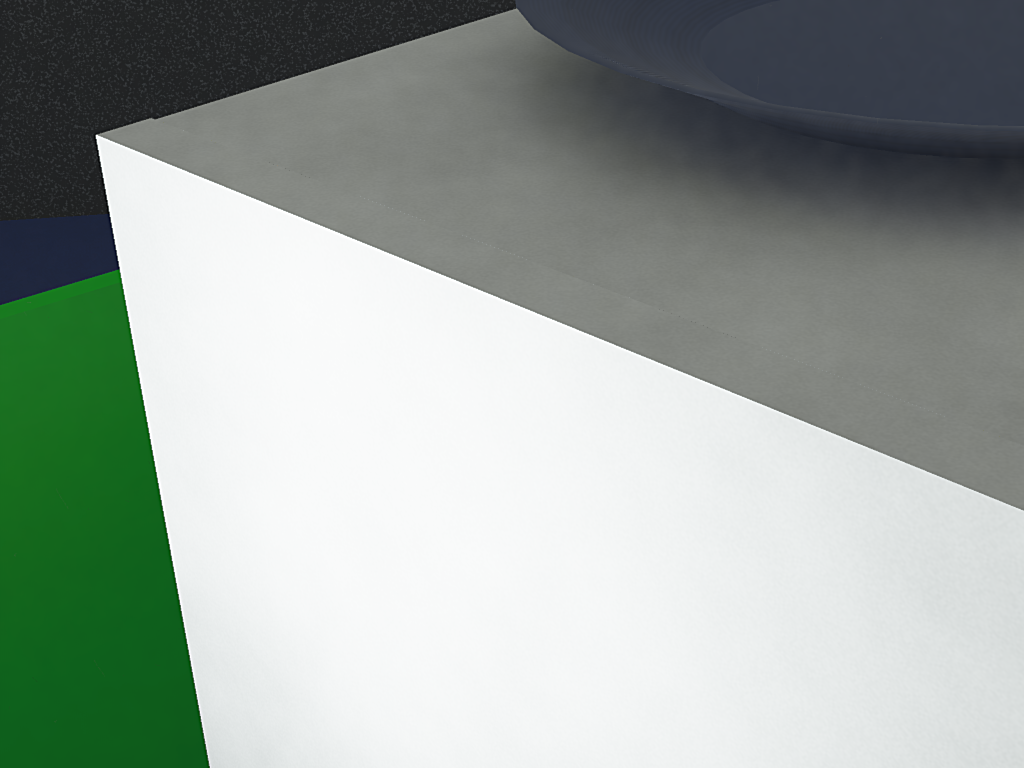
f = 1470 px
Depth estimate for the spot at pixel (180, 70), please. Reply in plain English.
The spot at pixel (180, 70) appears at a camera distance of 314.5 centimeters.
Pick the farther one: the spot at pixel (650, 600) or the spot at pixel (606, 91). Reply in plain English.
Between the spot at pixel (650, 600) and the spot at pixel (606, 91), the greater distance from the camera belongs to the spot at pixel (606, 91).
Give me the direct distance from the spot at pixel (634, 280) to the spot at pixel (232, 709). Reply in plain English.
The spot at pixel (634, 280) and the spot at pixel (232, 709) are 22.4 centimeters apart.
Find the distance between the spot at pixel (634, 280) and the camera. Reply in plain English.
Along the camera's viewing axis, the spot at pixel (634, 280) is 28.6 centimeters out.
